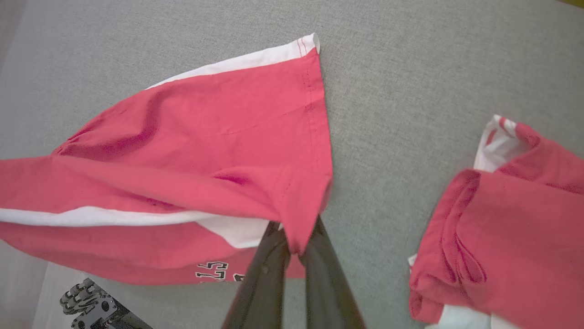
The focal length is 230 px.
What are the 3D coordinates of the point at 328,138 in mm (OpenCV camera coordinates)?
(32, -40, 201)

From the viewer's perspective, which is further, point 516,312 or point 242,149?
point 242,149

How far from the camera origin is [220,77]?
22.8cm

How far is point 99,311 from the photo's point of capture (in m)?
0.527

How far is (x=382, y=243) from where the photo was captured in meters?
0.189

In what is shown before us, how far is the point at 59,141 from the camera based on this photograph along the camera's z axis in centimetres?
29.7

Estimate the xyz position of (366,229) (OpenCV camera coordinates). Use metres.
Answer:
(0.063, 0.040, 0.192)

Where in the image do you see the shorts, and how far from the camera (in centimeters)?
[205,119], 22.9 centimeters

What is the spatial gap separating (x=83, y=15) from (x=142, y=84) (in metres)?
0.191

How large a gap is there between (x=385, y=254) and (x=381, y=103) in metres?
0.130

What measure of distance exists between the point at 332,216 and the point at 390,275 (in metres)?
0.068

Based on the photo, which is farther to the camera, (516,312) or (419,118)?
(419,118)

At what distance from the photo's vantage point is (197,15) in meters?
0.255

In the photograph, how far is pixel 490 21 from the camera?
0.192m

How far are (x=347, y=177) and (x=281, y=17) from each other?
18.1cm

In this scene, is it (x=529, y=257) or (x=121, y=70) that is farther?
(x=121, y=70)

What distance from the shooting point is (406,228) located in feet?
0.606

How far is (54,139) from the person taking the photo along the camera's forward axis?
300 mm
